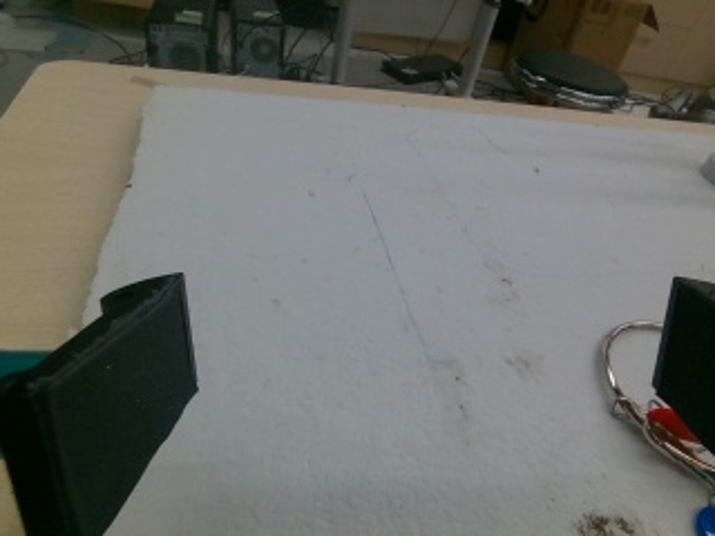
| viewer distance to the surface at (566, 204) (inches) | 13 |
| the surface at (465, 110) camera distance (inches) | 18 |
| the surface at (246, 251) depth from viewpoint (inches) | 9 |
| the surface at (135, 262) depth from viewpoint (inches) | 9 |
